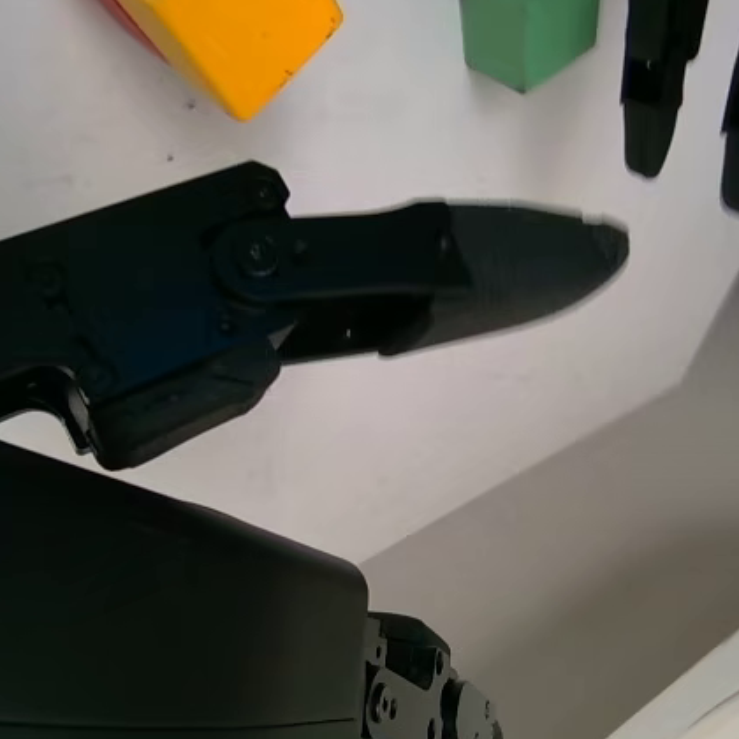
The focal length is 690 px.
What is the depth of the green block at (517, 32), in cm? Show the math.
Physical size: about 6.3 cm
Edges: (463, 32), (595, 32)
Size in the image = 595 - 463 = 132 px
Distance = focal length * physical size / size in the image = 690 * 6.3 / 132 = 32.9 cm
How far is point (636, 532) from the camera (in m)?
1.02
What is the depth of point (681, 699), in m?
0.64
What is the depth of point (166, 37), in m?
0.20
